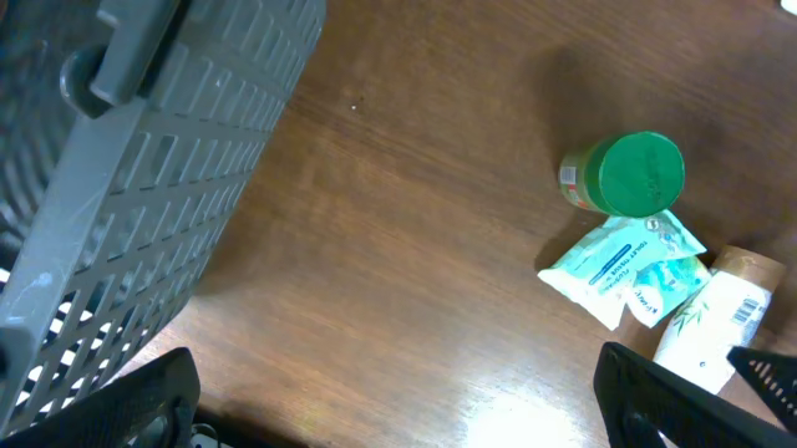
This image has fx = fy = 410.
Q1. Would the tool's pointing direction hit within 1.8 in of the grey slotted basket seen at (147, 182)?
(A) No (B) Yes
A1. (A) No

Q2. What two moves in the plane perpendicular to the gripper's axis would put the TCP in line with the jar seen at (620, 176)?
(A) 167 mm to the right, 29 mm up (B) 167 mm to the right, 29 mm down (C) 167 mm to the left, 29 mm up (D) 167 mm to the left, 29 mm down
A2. (B) 167 mm to the right, 29 mm down

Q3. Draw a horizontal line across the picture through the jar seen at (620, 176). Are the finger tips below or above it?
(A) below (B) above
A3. (A) below

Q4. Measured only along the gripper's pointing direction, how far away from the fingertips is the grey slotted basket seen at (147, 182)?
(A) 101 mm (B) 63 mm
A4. (A) 101 mm

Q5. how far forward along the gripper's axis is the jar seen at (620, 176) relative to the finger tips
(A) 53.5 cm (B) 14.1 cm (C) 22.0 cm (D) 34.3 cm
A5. (C) 22.0 cm

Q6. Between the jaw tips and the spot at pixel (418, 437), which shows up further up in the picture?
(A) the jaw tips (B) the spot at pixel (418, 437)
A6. (A) the jaw tips

